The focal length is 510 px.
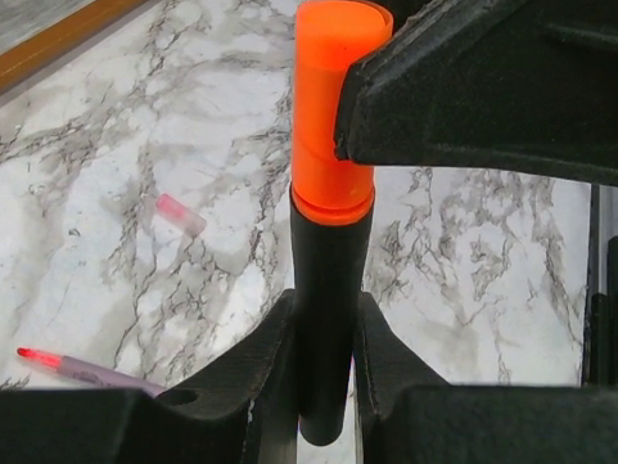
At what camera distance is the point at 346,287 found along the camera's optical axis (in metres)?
0.11

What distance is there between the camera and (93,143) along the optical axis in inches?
16.25

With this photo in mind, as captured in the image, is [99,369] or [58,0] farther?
[58,0]

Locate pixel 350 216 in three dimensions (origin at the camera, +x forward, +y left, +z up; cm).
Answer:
(9.5, -0.8, 0.3)

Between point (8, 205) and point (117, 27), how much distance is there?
0.22 metres

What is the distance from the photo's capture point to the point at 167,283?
366 mm

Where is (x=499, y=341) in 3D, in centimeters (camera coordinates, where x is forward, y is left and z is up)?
(42.2, -16.5, -9.5)

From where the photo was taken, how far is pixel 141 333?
1.119 feet

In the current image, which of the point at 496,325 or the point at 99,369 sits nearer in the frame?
the point at 99,369

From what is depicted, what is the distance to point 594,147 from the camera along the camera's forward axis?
0.09 metres

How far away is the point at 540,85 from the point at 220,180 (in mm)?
365

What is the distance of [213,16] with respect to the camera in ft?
1.80

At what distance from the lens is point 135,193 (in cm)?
39.8

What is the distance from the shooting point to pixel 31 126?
404 millimetres

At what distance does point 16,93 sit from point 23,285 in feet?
0.57

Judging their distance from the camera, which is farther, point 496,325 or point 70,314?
point 496,325

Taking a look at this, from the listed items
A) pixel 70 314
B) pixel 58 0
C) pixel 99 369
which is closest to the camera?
pixel 99 369

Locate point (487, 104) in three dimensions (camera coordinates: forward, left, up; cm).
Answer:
(8.1, -2.9, 2.1)

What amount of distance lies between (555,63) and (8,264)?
0.35m

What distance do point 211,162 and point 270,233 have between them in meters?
0.08

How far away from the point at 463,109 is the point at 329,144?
23 millimetres

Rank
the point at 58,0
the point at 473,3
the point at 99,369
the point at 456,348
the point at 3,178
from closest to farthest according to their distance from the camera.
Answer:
the point at 473,3 → the point at 99,369 → the point at 3,178 → the point at 456,348 → the point at 58,0

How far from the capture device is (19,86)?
423 millimetres
